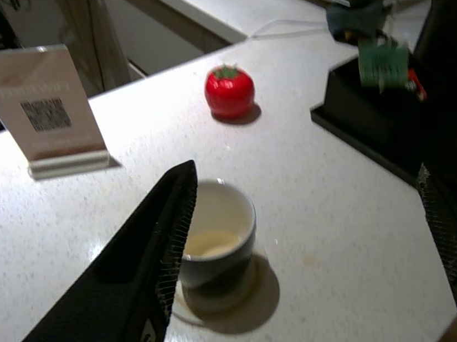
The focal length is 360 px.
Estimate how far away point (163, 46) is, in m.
1.173
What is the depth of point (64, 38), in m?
1.669
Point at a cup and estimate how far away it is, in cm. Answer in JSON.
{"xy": [222, 226], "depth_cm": 39.0}
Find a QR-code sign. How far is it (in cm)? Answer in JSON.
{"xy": [45, 111], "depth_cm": 43.7}
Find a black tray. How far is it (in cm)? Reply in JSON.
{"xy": [441, 132], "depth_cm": 55.9}
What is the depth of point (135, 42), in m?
1.325
